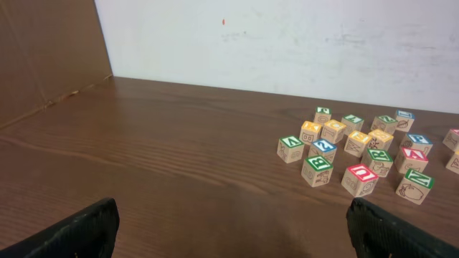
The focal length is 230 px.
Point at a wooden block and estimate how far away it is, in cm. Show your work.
Position in the image: (290, 147)
Edge pixels: (287, 163), (293, 135)
Size in pixels = sqrt((293 - 287)**2 + (163 - 135)**2) = 29 px
True size ~ 4.5 cm
Distance from the camera = focal length * true size / size in pixels = 230 * 4.5 / 29 = 35.7 cm
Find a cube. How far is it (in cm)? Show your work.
Position in the image: (318, 168)
Edge pixels: (305, 159), (328, 182)
Size in pixels = sqrt((328 - 305)**2 + (182 - 159)**2) = 33 px
True size ~ 4.6 cm
Distance from the camera = focal length * true size / size in pixels = 230 * 4.6 / 33 = 32.1 cm
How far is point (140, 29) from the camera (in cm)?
61.5
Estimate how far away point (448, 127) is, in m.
0.477
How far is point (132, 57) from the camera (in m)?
0.662
